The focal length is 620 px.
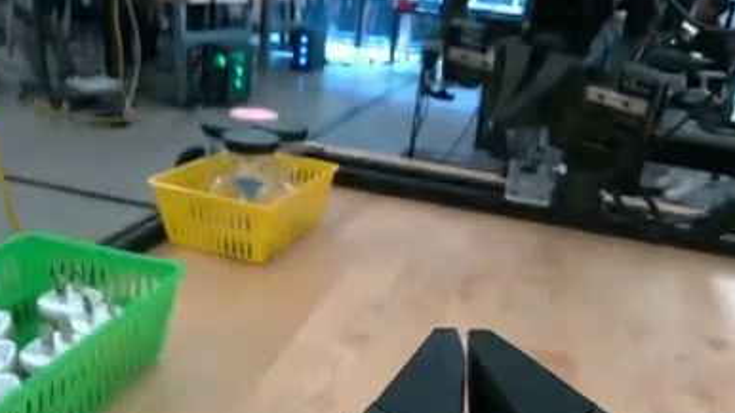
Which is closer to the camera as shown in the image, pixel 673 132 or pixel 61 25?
pixel 673 132

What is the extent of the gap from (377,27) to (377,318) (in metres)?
4.00

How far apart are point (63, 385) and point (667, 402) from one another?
0.35 meters

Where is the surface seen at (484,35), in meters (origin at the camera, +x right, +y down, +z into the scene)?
(0.096, -0.140, 0.509)

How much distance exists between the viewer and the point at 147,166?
114.09 inches

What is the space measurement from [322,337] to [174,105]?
12.786 feet

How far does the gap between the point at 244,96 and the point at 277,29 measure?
0.58 meters

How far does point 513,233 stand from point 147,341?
0.40m

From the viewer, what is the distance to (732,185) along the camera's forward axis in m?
0.95

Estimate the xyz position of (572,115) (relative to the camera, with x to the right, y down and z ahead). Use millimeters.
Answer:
(160, -71, 476)

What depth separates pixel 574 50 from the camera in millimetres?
466

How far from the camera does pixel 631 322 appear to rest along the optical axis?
478 mm

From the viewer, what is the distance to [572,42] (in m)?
0.47

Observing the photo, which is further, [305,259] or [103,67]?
[103,67]

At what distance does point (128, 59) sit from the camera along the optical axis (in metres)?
3.90

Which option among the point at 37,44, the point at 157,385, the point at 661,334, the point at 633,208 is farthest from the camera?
the point at 37,44

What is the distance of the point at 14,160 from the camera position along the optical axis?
2.80 m

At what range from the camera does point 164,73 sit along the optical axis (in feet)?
12.98

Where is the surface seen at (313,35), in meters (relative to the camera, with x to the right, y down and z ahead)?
(-0.364, -1.168, 4.331)

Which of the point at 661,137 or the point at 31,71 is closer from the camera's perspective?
the point at 661,137

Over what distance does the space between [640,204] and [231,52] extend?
12.196 ft

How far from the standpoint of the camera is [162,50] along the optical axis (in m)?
3.93

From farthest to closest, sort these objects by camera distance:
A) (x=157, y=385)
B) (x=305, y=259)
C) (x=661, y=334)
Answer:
(x=305, y=259) > (x=661, y=334) > (x=157, y=385)
